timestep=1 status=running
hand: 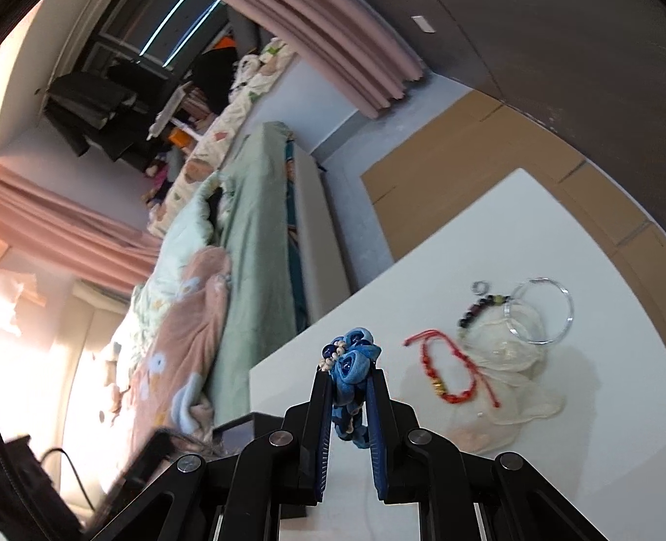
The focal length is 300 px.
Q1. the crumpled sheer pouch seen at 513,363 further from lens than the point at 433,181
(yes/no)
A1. No

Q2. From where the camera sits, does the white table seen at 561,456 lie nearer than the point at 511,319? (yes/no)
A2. Yes

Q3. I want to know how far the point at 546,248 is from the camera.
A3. Estimated at 18.7 cm.

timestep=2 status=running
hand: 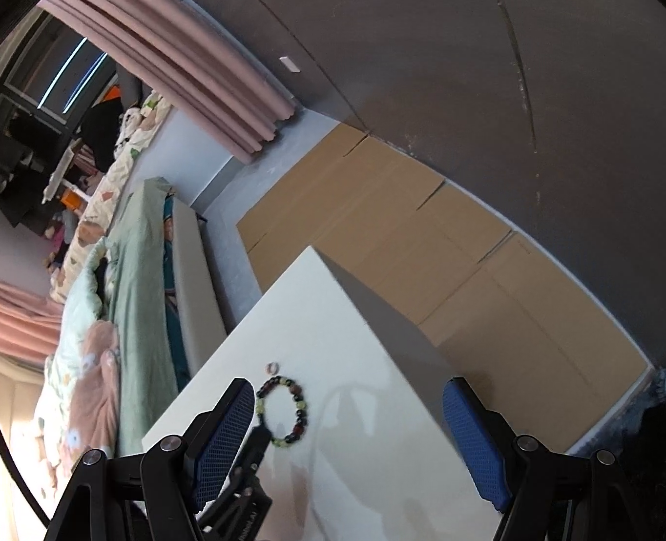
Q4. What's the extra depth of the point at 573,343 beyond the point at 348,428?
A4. 23.7 cm behind.

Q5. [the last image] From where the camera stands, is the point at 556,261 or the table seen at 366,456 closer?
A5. It looks like the table seen at 366,456 is nearer.

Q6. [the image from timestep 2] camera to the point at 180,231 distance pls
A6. It's 117.2 cm away.

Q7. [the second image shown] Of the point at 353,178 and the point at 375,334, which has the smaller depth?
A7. The point at 375,334, I think.

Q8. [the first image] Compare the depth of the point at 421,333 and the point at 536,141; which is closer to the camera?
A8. The point at 421,333.

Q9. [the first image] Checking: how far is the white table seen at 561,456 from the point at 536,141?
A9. I get 90.9 cm.

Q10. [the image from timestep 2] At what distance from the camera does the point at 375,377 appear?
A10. Approximately 20.6 cm.

